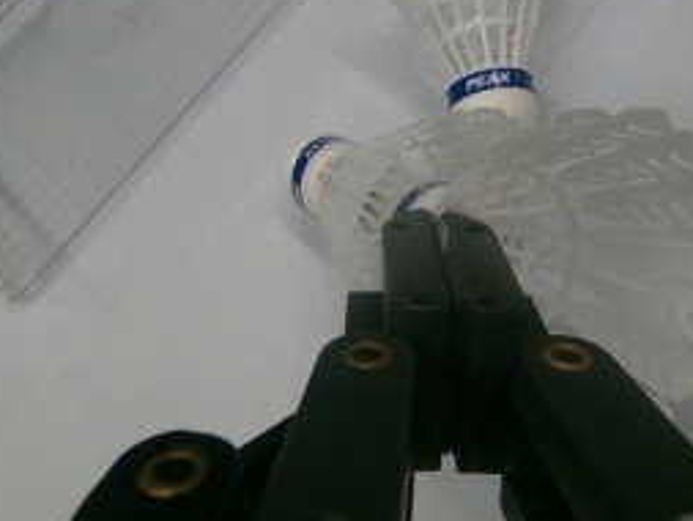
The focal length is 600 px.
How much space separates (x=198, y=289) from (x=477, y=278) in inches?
5.45

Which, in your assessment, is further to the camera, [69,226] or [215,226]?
[69,226]

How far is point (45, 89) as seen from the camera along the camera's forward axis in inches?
11.59

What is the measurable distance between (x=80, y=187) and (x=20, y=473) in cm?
11.1

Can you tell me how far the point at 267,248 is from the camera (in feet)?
0.665

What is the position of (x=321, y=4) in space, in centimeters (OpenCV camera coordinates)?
(-1.0, -10.6, 24.4)

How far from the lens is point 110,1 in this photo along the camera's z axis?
12.04 inches

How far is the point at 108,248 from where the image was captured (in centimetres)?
23.3

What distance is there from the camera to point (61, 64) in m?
0.298

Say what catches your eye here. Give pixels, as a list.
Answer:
- held shuttlecock (614, 259)

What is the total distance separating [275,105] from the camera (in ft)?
0.753

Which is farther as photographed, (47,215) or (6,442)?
(47,215)

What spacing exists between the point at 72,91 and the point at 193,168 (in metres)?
0.096

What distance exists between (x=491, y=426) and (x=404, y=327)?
0.018 meters

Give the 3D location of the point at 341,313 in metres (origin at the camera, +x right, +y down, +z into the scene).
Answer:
(-0.001, 0.016, 0.180)

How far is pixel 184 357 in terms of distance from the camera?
198 millimetres

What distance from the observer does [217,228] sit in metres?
0.215

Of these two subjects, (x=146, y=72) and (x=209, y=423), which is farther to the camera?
(x=146, y=72)
